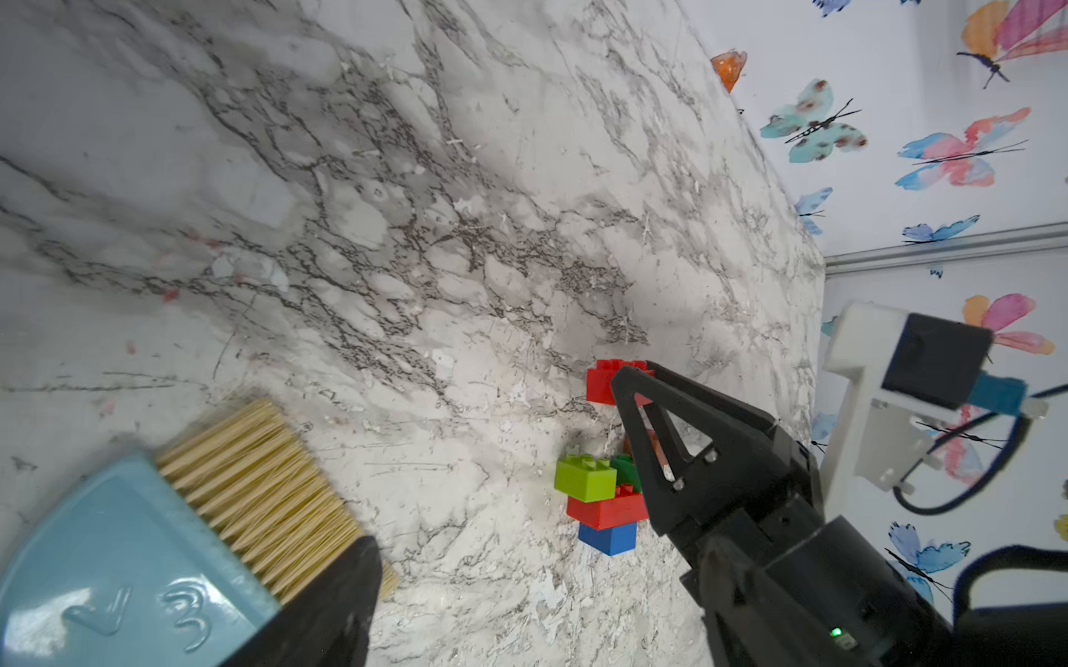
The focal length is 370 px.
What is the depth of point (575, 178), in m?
0.29
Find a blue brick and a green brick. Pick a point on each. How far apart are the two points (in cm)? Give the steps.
Blue brick: at (613, 540), depth ≈ 26.8 cm
Green brick: at (584, 473), depth ≈ 25.4 cm
Difference in the image plane ≈ 5.4 cm
Depth difference = 26.8 − 25.4 = 1.4 cm
Distance = √(difference in the image plane² + depth difference²) = √(5.4² + 1.4²) = 5.6 cm
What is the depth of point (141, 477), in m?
0.13
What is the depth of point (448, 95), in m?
0.22
